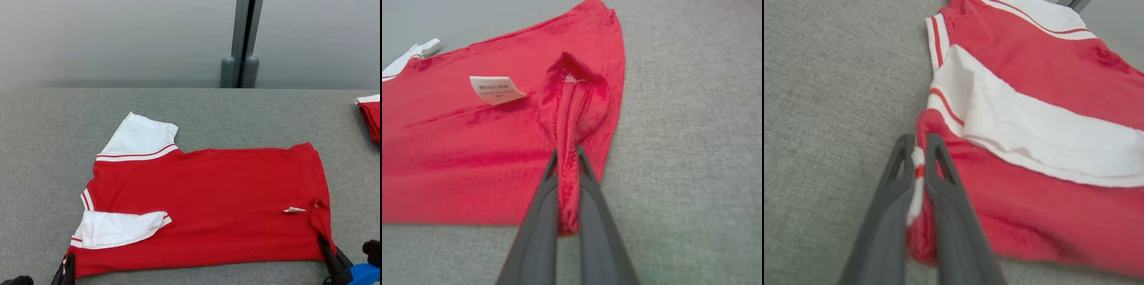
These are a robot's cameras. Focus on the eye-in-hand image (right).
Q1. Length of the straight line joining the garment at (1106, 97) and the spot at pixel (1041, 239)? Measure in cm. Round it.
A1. 16 centimetres

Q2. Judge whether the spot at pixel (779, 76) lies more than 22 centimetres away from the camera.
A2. no

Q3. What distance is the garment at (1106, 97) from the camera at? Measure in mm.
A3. 255 millimetres

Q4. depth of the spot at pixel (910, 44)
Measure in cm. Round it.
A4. 18 centimetres

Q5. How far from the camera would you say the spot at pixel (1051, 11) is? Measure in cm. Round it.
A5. 31 centimetres

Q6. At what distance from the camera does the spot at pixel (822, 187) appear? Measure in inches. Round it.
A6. 5 inches

